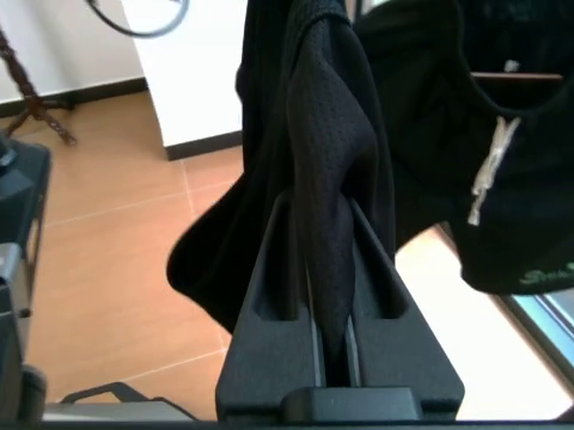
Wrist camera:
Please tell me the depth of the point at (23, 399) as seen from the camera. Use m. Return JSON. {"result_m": 0.430}
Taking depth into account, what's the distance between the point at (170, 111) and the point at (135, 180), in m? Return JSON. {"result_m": 0.361}
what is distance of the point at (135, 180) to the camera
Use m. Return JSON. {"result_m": 1.791}
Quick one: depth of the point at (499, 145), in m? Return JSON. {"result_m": 0.447}
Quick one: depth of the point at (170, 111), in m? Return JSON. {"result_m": 1.787}
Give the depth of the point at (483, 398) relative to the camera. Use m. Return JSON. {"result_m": 1.046}
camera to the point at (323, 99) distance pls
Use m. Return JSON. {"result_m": 0.110}
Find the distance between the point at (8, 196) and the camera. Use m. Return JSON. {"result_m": 0.496}
